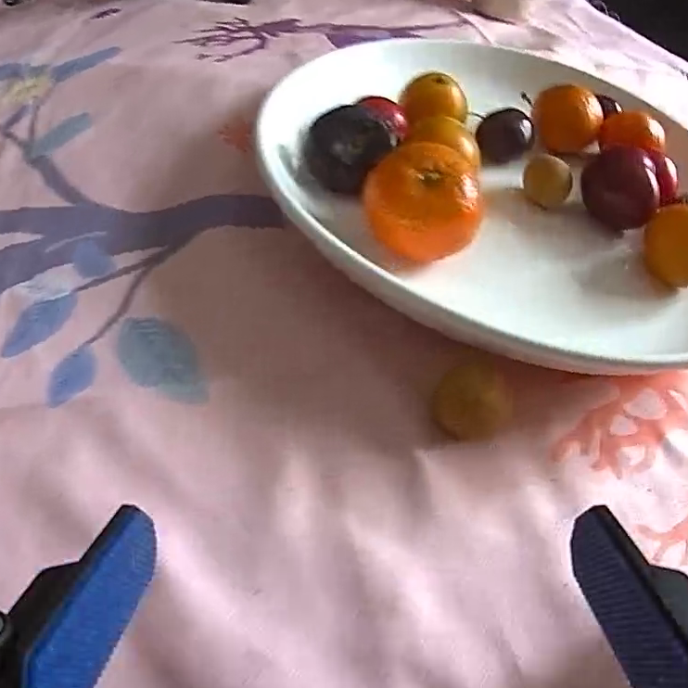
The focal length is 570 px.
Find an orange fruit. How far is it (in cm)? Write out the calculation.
Pixel: (425, 206)
Endpoints: (404, 144), (441, 257)
Size in pixels = √((441 − 404)² + (257 − 144)²) = 119 px
Real size ≈ 4.4 cm
Depth = focal length × real size / size in pixels = 570 × 4.4 / 119 = 21.1 cm
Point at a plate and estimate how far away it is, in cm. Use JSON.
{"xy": [548, 289], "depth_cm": 21.8}
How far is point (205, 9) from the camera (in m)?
0.408
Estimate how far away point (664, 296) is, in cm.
22.5
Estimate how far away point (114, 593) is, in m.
0.093
